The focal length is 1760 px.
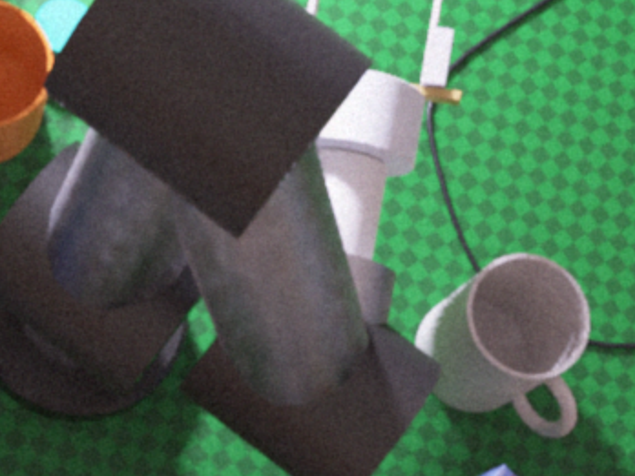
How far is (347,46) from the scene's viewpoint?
82.4cm

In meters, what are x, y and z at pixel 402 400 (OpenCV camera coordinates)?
(0.048, 0.092, 0.998)

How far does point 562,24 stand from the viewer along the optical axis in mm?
1322

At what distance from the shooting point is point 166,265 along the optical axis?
950mm

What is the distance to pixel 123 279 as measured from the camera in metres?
0.96

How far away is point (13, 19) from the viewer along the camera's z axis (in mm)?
1152

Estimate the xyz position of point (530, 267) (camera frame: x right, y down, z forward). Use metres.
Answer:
(0.139, 0.019, 1.152)

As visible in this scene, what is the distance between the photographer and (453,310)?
3.762 feet

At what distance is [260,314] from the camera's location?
36.34 inches

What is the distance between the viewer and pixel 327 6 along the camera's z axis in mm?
1280

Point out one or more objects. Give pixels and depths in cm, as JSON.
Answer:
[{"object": "mug", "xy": [517, 332], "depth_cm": 124.0}]
